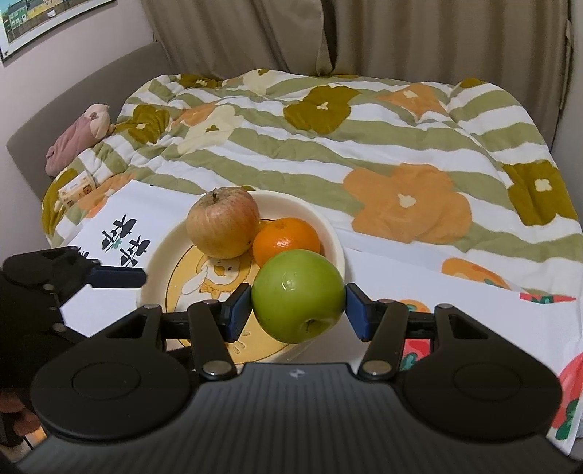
After mirroring the image top-to-bottom, which would appear higher, the red apple near (222, 221) or the green apple near (298, 295)?
the green apple
If the red apple near (222, 221) were turned to face the pink soft toy, would it be facing to the right or left in the photo?
left
If a horizontal line swept down the image from its top edge, which would it touch first, the pink soft toy or the green apple near (298, 295)?
the pink soft toy
Which direction, right or left, is a sideways-moving arm going if it passes over the red apple near (222, 221) before the pink soft toy?
left
Suppose the image is mirrored across its horizontal midline. Is the small box near (74, 190) then left or right of centre?
left
Which of the pink soft toy or the red apple near (222, 221) survives longer if the picture is cropped upward from its bottom?
the pink soft toy
